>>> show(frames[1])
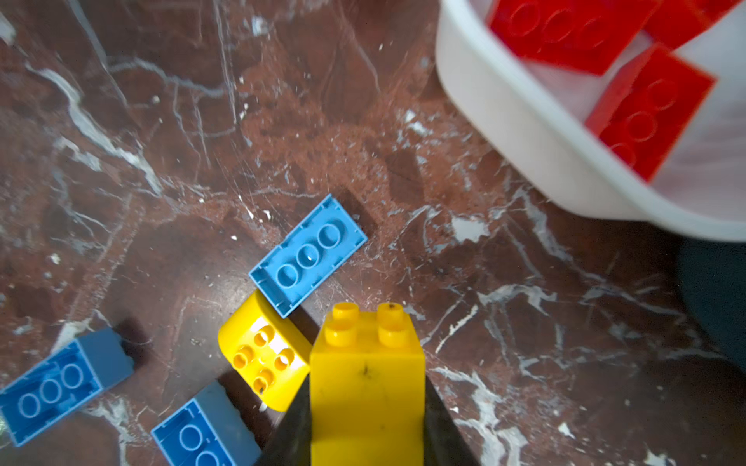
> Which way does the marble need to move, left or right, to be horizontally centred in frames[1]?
right
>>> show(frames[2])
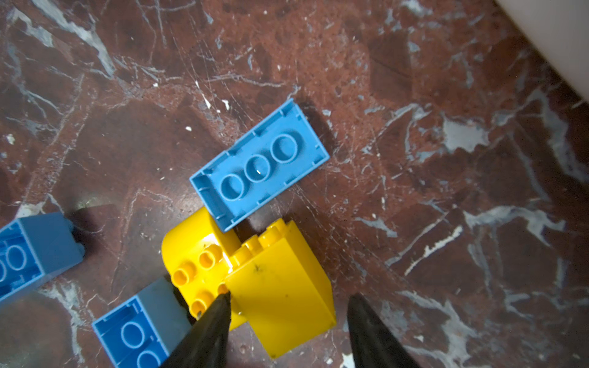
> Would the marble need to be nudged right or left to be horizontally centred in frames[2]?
left
